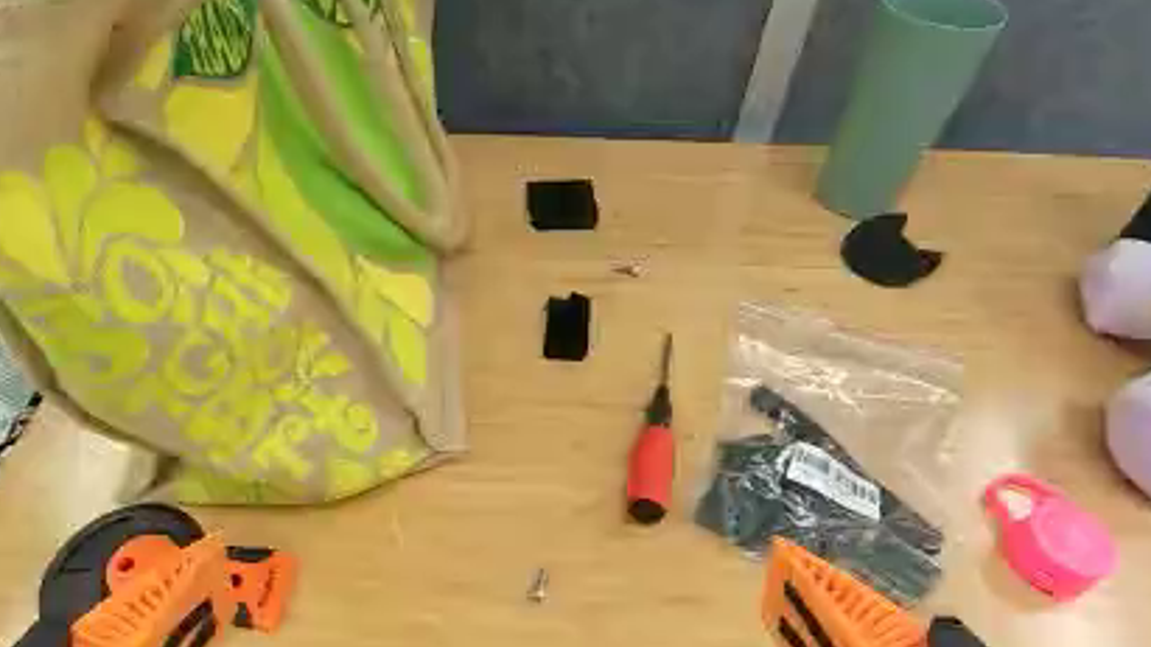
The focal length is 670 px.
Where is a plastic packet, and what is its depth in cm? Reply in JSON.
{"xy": [835, 418], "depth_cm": 45.2}
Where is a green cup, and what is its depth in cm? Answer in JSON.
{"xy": [933, 32], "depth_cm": 47.1}
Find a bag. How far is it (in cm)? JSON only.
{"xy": [144, 74], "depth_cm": 24.5}
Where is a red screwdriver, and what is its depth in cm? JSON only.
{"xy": [653, 452], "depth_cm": 40.9}
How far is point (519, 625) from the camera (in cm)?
36.7
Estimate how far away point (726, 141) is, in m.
0.718
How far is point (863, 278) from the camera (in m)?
0.549
